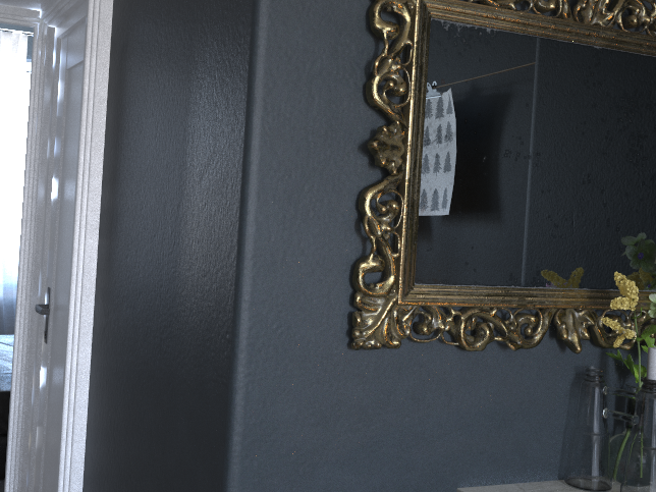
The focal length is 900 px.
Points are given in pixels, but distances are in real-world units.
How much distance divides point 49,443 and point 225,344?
1839 millimetres

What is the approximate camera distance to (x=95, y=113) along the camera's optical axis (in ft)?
8.44

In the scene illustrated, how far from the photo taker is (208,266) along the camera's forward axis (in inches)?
70.0

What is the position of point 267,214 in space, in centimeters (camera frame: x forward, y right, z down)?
(165, -11, -6)

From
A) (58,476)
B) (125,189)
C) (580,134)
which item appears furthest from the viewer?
(58,476)

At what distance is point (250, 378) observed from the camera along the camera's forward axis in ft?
5.41

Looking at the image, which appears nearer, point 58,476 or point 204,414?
point 204,414

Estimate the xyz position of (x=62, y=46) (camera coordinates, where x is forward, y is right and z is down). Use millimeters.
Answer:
(3341, -1006, -757)

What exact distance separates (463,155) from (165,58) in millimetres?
756

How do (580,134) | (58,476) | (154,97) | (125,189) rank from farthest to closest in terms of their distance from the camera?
(58,476), (125,189), (154,97), (580,134)

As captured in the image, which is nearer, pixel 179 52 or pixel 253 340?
pixel 253 340

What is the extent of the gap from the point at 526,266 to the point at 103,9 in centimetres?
145

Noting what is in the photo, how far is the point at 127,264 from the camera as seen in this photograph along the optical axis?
2303mm

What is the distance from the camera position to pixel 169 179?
6.64ft

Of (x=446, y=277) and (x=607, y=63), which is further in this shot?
(x=607, y=63)

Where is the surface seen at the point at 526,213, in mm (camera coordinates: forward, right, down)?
(1896, 407, -68)

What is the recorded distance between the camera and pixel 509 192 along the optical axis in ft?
6.15

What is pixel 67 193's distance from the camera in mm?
3168

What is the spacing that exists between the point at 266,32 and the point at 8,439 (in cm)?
244

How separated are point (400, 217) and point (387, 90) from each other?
25 centimetres

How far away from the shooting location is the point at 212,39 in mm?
1816

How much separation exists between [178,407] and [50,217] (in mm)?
1728

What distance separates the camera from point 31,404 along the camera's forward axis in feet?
11.3
